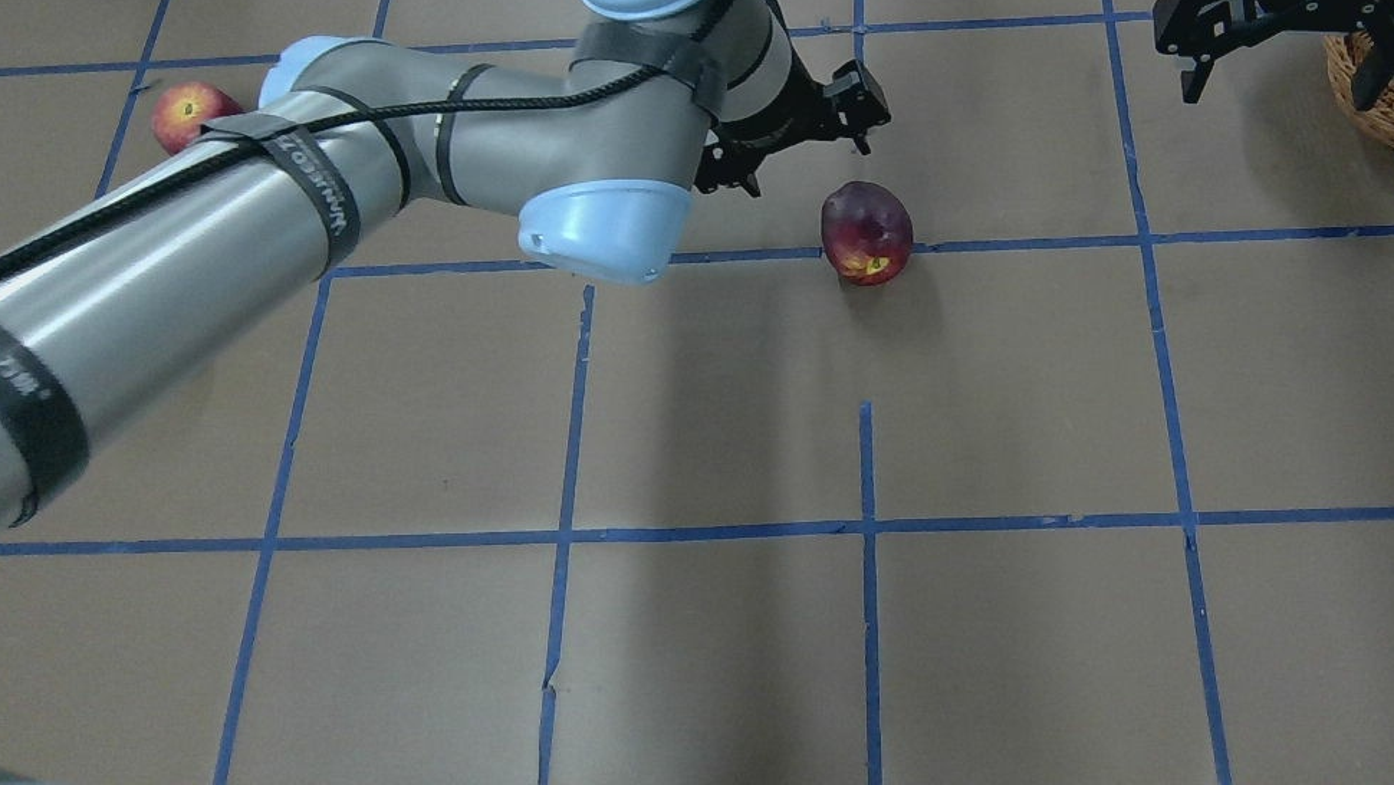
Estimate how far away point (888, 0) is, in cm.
99.3
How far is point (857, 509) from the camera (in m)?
0.791
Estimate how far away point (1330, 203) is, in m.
0.877
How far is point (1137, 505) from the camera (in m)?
0.778
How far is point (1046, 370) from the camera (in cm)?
83.2
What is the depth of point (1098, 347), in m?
0.837
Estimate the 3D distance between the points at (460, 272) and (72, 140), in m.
0.441
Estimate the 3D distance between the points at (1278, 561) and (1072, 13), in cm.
53.0
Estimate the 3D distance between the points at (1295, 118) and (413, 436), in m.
0.820
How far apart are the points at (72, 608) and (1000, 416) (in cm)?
75.5
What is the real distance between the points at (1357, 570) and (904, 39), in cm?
59.8
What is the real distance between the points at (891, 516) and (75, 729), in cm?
63.6
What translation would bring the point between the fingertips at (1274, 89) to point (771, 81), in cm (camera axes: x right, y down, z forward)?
-28.1, -1.3, 4.5
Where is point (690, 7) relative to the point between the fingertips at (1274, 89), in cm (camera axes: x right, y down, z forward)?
-31.4, -3.0, -6.0
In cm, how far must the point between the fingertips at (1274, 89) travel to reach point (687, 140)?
32.2
